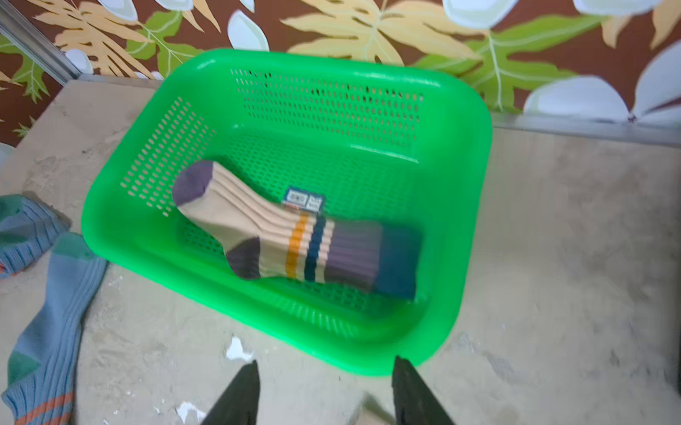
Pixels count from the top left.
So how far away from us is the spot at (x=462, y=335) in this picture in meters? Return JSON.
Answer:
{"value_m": 0.278}
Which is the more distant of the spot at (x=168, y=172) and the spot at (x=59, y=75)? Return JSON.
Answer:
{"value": "spot at (x=59, y=75)"}
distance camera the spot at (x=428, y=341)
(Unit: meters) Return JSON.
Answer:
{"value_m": 0.193}
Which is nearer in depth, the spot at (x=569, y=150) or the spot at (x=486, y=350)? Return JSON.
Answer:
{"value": "spot at (x=486, y=350)"}
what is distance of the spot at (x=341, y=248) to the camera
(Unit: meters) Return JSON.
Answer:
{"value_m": 0.303}
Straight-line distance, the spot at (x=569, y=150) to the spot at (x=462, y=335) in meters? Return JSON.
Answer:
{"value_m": 0.238}
